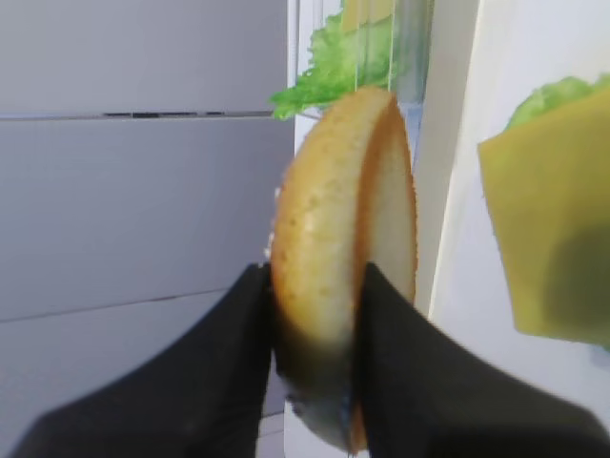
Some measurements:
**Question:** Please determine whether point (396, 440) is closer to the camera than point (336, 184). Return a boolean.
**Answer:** true

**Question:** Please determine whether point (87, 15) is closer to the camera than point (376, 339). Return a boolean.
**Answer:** false

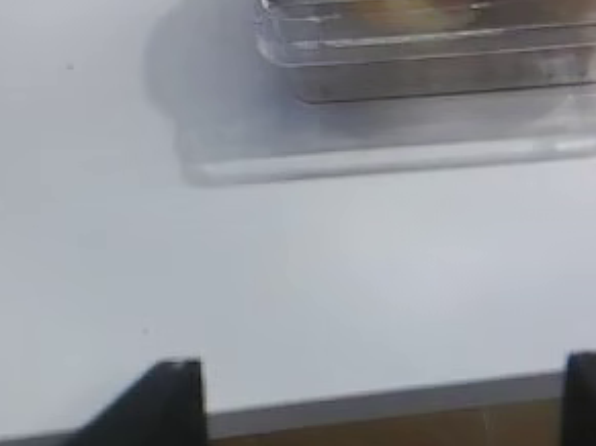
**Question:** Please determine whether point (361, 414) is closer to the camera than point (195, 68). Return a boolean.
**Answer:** true

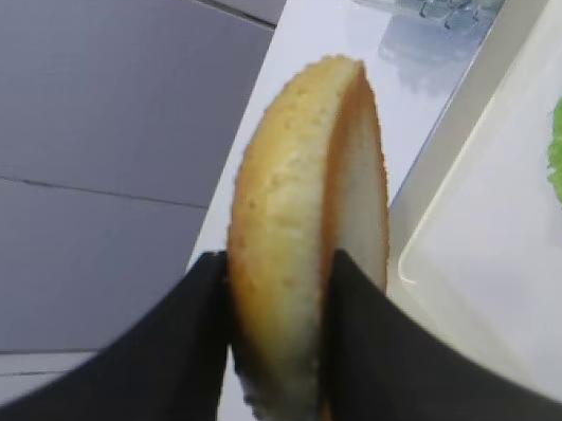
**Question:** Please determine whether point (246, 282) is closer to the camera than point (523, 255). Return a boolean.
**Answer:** true

